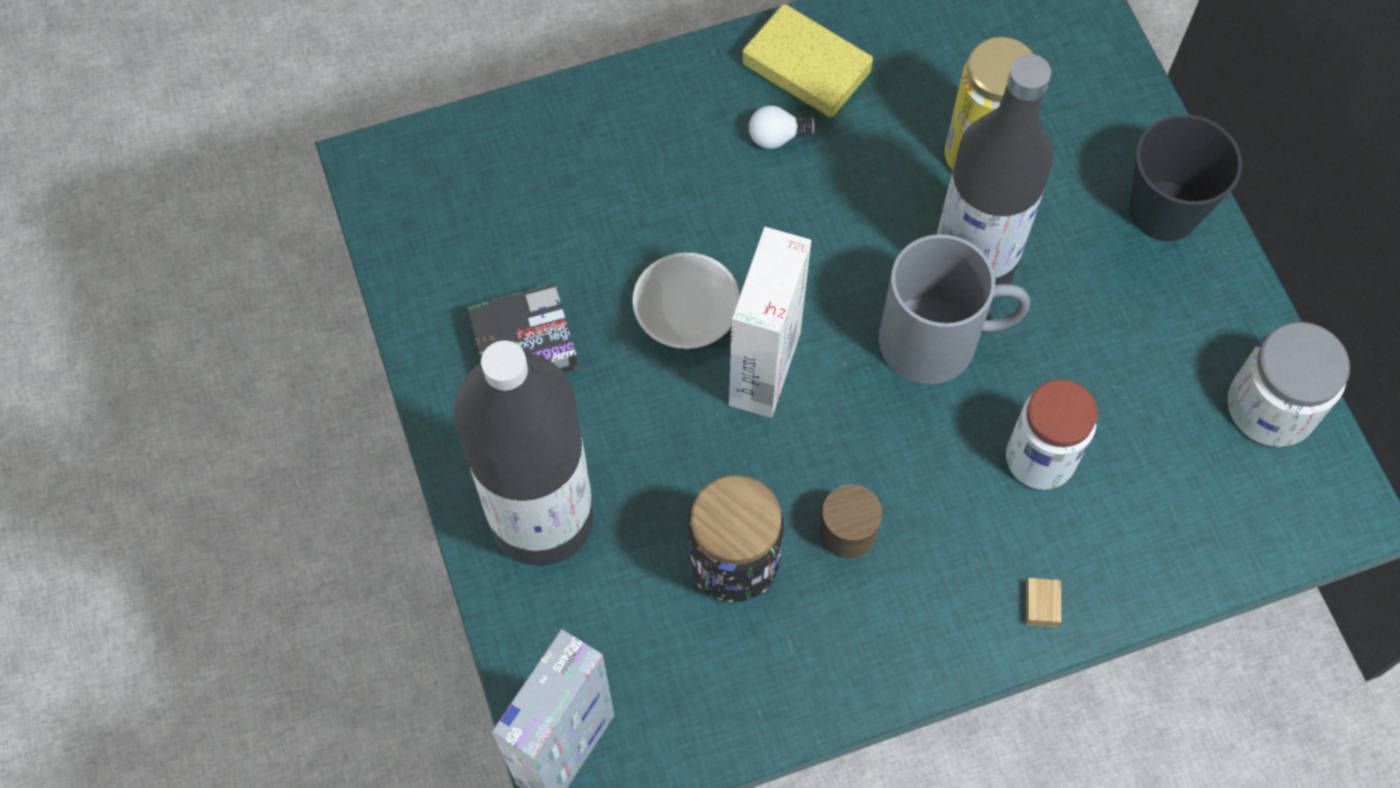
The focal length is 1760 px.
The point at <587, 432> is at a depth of 1.52 m.
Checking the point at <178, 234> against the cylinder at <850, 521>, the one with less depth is the cylinder at <850, 521>.
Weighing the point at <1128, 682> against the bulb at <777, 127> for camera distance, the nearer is the bulb at <777, 127>.
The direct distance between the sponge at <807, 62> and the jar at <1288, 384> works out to 0.52 m.
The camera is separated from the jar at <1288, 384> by 1.43 m.
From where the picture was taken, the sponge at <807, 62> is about 1.64 m away.
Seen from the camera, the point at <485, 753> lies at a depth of 2.08 m.
